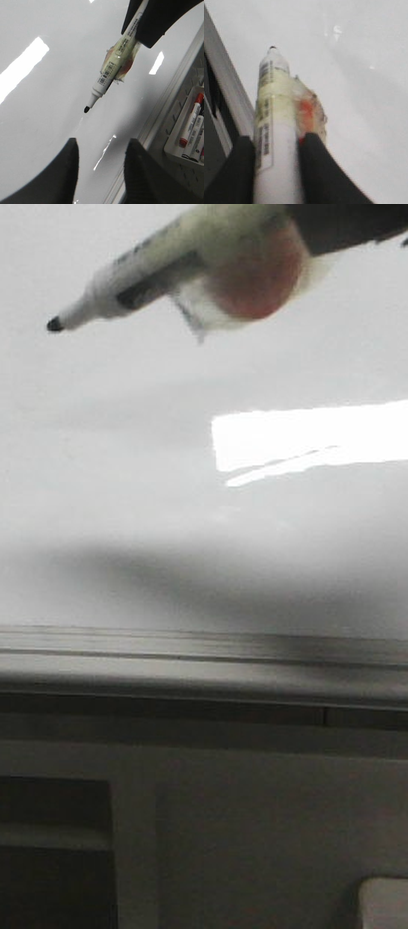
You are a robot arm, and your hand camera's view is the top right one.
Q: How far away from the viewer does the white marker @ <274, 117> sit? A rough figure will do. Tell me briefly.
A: That's 12 cm.
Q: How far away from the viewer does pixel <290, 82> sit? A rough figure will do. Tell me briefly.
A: That's 14 cm.
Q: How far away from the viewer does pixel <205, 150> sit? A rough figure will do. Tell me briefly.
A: That's 121 cm.
